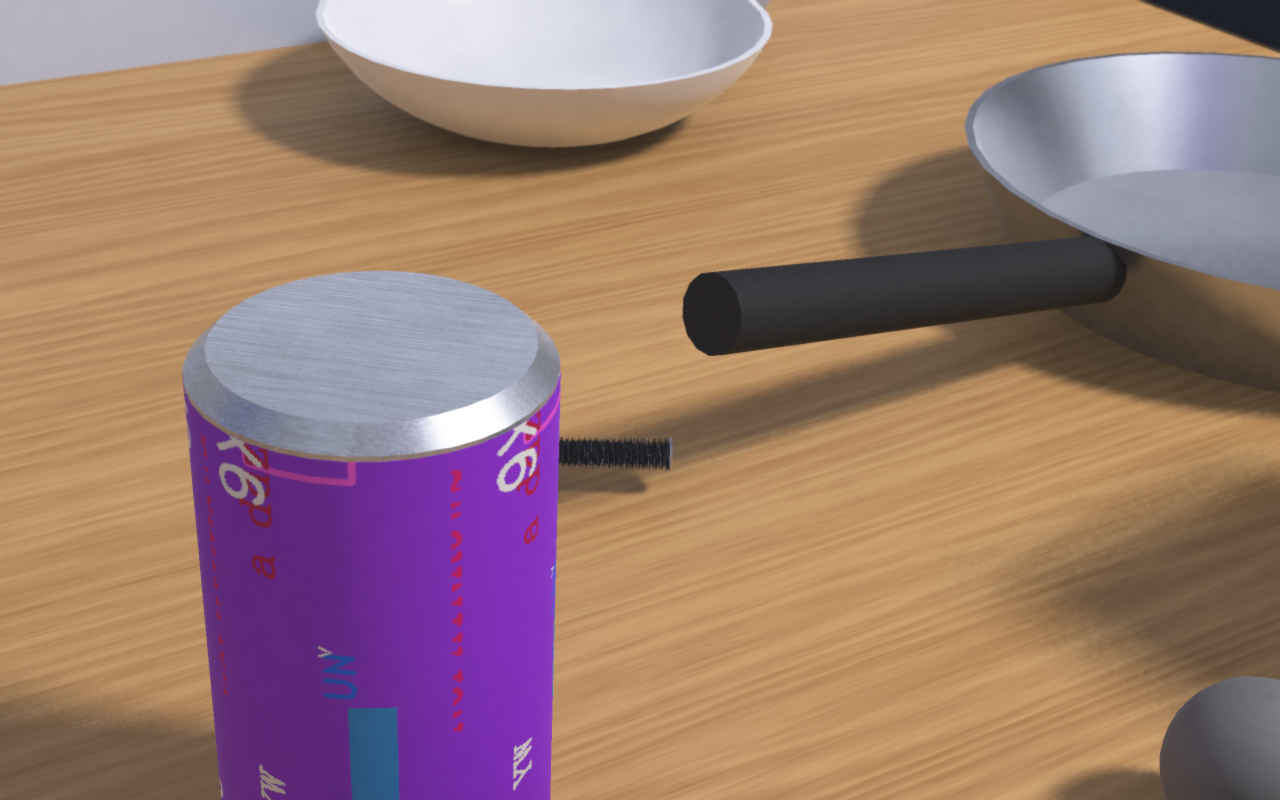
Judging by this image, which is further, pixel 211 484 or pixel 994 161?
pixel 994 161

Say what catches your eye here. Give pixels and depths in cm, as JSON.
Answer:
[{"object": "bowl", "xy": [547, 59], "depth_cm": 81.6}]

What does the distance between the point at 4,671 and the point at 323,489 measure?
0.172 metres

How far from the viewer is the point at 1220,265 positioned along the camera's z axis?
65.0 centimetres

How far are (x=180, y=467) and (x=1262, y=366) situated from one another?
13.15 inches

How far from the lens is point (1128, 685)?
17.18 inches

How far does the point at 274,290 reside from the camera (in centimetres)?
33.0

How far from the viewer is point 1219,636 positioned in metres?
0.456

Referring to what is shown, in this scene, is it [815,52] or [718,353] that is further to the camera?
[815,52]

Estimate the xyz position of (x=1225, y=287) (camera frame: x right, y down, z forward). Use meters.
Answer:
(0.178, -0.034, 0.543)

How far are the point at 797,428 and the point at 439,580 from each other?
0.251 m

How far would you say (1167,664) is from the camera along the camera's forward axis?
44.5cm

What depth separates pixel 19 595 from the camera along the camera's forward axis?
1.473 ft

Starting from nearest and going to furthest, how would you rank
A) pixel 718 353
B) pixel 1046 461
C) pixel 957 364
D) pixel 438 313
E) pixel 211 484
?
pixel 211 484
pixel 438 313
pixel 718 353
pixel 1046 461
pixel 957 364

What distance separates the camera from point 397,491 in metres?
0.292

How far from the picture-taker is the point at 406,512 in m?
0.294

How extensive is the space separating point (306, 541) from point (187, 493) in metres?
0.209

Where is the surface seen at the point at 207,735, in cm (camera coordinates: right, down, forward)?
(-9.8, 7.6, 40.5)
